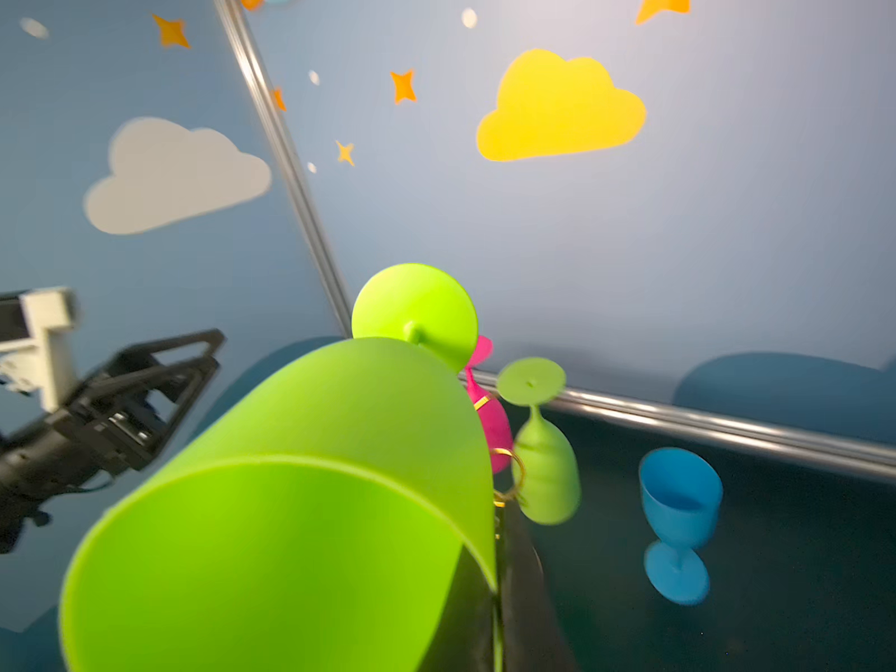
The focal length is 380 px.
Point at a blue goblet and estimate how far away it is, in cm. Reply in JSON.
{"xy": [680, 479], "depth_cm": 47.5}
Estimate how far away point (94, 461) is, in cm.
30.1
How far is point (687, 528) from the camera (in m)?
0.411
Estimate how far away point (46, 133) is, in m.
0.551
